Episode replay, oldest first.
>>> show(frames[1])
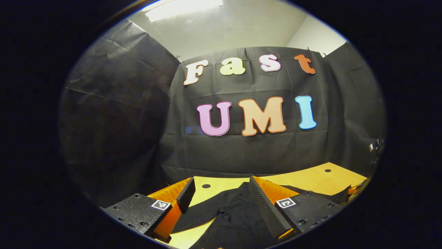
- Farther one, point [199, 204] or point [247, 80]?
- Point [247, 80].
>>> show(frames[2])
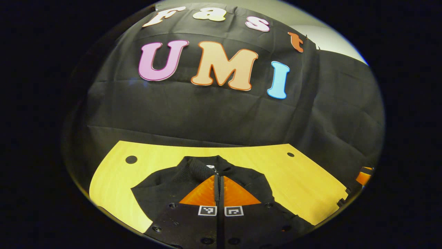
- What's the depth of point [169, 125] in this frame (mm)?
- 569 mm.
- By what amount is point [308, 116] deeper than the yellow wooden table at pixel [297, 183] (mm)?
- 306 mm.
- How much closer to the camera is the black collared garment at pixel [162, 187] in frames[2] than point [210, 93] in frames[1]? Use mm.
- 681 mm.
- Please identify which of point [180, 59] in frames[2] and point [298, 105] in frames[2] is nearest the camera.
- Point [180, 59] in frames[2].
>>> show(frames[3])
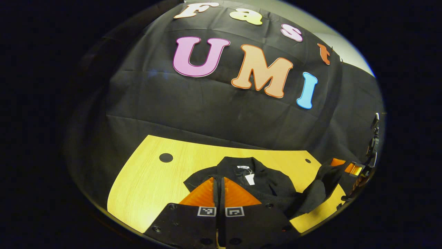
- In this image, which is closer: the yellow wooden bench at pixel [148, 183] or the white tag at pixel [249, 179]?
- The yellow wooden bench.
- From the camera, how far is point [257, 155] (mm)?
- 513 mm.
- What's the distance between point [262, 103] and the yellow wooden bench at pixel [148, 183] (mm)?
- 656 mm.
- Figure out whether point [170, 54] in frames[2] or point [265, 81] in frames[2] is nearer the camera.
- Point [170, 54] in frames[2].
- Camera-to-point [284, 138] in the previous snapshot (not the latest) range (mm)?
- 697 mm.
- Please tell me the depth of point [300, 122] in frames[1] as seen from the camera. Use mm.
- 658 mm.
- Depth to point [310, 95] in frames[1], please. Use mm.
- 625 mm.
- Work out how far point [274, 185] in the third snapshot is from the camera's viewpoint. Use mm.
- 312 mm.
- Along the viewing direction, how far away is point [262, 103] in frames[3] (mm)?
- 581 mm.
